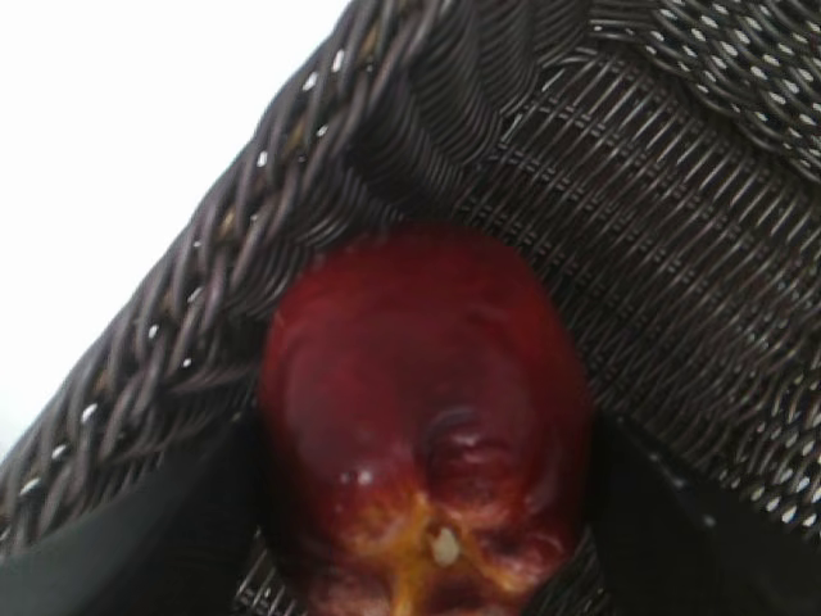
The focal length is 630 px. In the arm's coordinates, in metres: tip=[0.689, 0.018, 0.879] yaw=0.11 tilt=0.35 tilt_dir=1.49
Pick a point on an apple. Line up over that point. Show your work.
Apple: at (423, 398)
Spot straight below the gripper: (422, 453)
Error right in the image ≈ -0.002 m
Error up in the image ≈ 0.015 m
Image right, in the arm's axes = (cos(yaw), sin(yaw)) = (cos(0.11), sin(0.11)) = (0.994, 0.110)
Image up, in the arm's axes = (-sin(yaw), cos(yaw)) = (-0.110, 0.994)
Move = error right × image right + error up × image up = -0.002 × (0.994, 0.110) + 0.015 × (-0.110, 0.994) = (-0.004, 0.015) m
New position = tip + move = (0.689, 0.018) + (-0.004, 0.015) = (0.685, 0.033) m
Length of the move = √((-0.004)² + 0.015²) = 0.016 m
Already lined up (within 0.02 m)? 0.016 < 0.02, so yes
